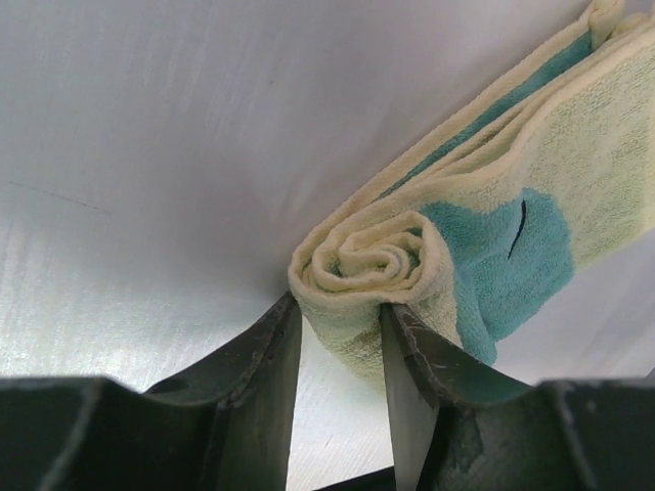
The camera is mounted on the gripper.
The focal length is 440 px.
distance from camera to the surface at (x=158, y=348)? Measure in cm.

13.2 cm.

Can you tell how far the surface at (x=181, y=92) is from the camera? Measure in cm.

9.8 cm.

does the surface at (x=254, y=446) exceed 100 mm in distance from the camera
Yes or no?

No.

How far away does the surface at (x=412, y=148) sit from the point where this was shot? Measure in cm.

14.2 cm.

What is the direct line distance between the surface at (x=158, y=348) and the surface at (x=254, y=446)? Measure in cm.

7.4 cm.

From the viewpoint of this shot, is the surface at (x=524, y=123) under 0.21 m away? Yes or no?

Yes.

